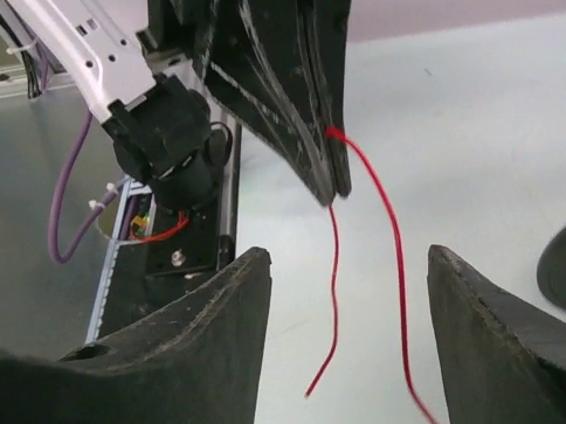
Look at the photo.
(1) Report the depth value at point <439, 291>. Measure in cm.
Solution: ~12.5 centimetres.
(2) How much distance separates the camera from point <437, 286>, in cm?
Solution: ~12.8 centimetres.
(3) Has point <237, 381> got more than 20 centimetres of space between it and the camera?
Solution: No.
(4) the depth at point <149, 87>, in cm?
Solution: ~45.2 centimetres.
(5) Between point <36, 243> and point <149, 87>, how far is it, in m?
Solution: ~0.245 metres.
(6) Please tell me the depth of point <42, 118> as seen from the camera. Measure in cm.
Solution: ~73.1 centimetres.
